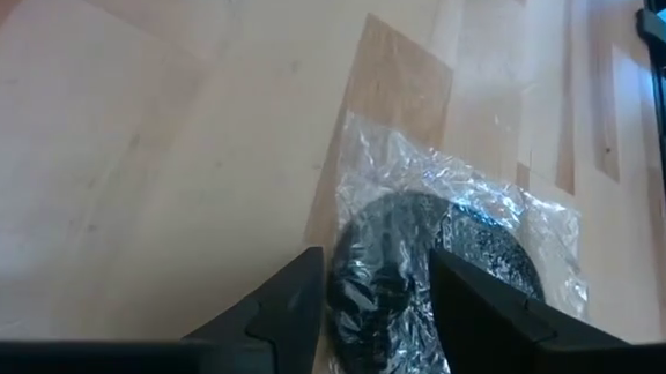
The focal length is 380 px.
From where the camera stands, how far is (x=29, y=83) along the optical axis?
0.089m

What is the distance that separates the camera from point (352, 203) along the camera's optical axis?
121 mm

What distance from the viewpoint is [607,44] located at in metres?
0.246

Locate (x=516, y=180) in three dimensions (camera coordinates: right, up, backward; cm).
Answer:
(8.2, 0.3, -16.4)

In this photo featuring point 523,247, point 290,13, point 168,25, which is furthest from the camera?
point 523,247

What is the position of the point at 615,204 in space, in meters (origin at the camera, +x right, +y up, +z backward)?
(0.158, -0.010, -0.201)

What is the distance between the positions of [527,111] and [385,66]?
8.6 centimetres

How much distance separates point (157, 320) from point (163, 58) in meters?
0.069

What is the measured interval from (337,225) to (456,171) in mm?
60

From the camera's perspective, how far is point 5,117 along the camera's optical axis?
0.086 m

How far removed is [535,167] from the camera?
17.4cm

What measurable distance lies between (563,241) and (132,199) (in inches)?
6.95

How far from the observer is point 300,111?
0.398ft

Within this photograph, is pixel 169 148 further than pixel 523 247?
No

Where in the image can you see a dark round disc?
[420,262]

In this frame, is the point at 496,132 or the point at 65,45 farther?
the point at 496,132

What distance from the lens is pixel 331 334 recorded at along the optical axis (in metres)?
0.106

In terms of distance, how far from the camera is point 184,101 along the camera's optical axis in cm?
10.5
